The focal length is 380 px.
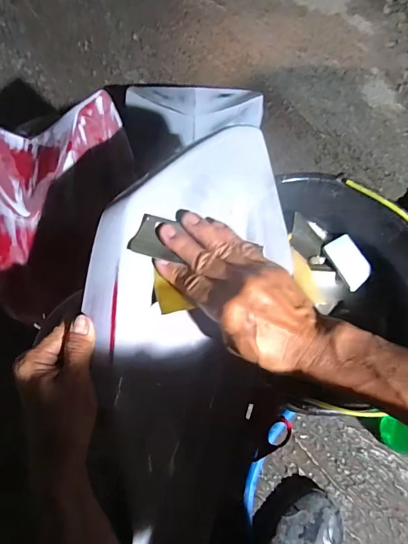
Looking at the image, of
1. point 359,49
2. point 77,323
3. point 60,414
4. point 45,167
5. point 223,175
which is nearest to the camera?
point 60,414

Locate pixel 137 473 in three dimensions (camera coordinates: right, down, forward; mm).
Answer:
(-64, 195, 345)

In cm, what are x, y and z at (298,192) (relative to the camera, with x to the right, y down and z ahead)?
(11.4, -9.3, 49.6)

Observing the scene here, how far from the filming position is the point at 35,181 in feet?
1.546

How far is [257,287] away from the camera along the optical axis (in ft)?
1.012

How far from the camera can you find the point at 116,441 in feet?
1.081

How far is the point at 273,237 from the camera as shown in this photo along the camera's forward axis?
1.367ft

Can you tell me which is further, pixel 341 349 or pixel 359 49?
pixel 359 49

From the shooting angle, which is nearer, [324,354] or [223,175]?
[324,354]

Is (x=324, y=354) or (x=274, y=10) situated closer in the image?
(x=324, y=354)

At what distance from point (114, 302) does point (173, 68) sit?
638 mm

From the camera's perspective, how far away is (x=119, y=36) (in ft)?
2.736

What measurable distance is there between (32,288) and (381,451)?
0.541m

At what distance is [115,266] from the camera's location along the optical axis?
0.342 metres

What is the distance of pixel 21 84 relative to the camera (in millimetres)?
776

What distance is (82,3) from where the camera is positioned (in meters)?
0.861

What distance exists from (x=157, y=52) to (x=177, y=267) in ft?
2.136

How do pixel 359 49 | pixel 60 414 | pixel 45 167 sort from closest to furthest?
pixel 60 414, pixel 45 167, pixel 359 49

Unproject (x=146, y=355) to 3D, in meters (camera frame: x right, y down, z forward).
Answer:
(-0.052, 0.076, 0.336)

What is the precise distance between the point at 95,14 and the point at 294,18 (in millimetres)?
408

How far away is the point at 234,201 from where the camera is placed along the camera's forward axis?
406 millimetres

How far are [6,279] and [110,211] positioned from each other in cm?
19.4

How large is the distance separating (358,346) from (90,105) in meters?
0.419
